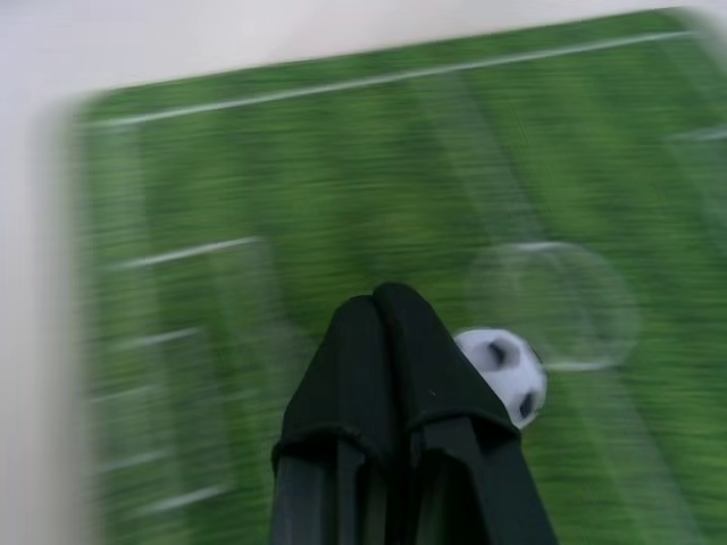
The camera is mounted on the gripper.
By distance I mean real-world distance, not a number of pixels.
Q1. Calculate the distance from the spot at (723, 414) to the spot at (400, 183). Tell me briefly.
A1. I get 0.104 metres.

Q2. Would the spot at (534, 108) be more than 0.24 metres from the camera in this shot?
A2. Nope

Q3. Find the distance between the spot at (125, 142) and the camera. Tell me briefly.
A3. About 0.138 metres from the camera.

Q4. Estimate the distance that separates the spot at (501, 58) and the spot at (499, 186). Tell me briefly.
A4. 0.057 metres or so.

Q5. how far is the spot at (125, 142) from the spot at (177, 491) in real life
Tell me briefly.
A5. Close to 0.102 metres.

